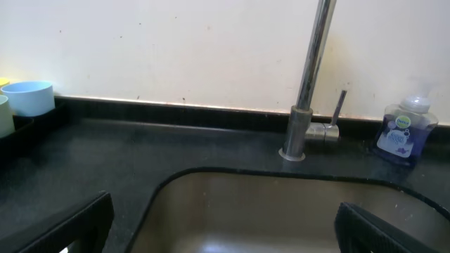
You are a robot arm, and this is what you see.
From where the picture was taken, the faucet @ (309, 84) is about 38 cm away.
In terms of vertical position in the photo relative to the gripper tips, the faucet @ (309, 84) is further up.
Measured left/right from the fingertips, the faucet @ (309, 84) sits 12 cm to the right.
